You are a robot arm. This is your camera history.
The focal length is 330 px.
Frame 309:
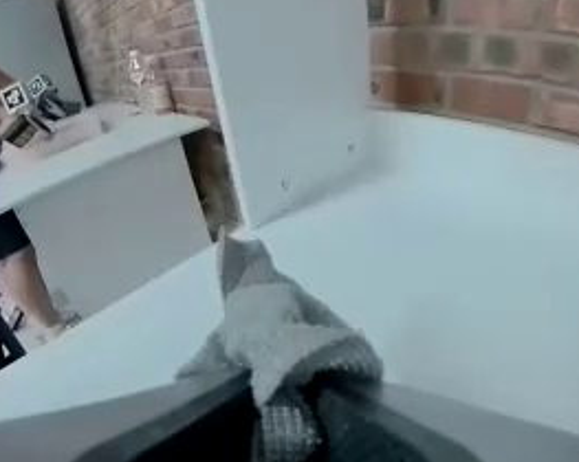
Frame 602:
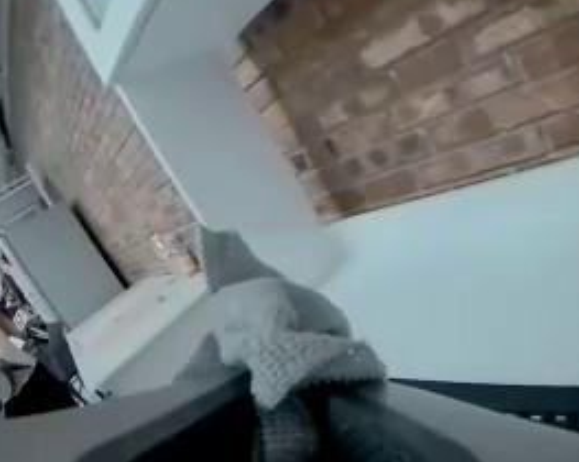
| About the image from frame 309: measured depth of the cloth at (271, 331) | 101 millimeters |
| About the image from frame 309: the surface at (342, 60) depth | 382 millimeters |
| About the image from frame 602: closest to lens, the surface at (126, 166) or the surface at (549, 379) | the surface at (549, 379) |
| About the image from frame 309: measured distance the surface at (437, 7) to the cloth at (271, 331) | 473 millimeters |
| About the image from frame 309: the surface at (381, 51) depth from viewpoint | 466 millimeters |
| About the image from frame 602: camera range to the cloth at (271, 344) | 95 millimeters |
